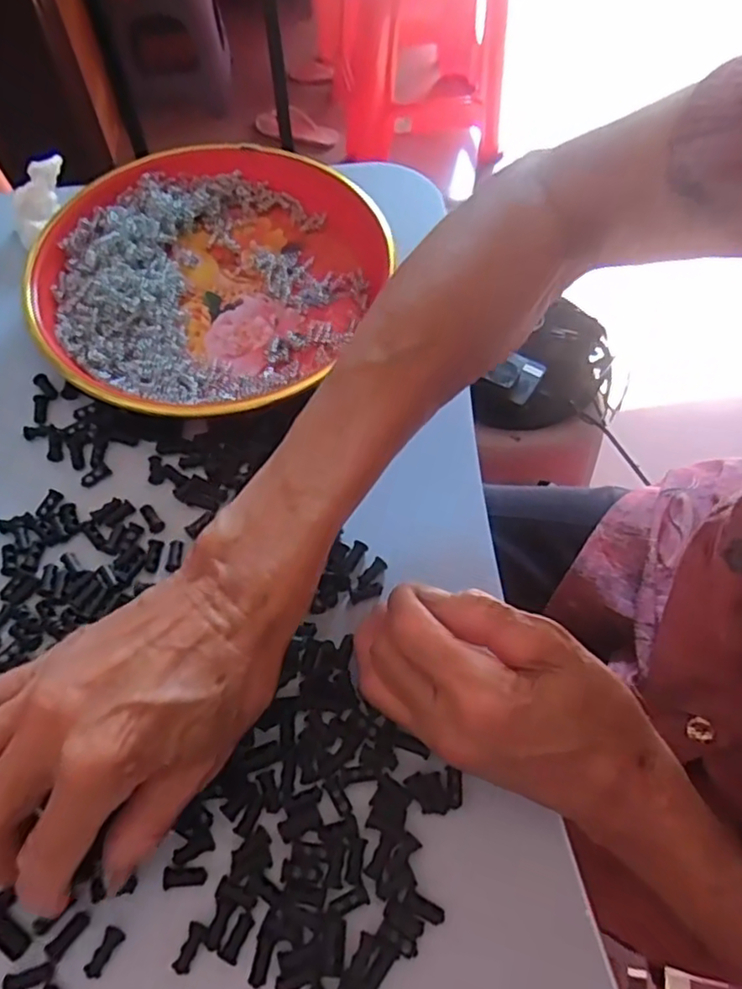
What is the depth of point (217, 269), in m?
0.388
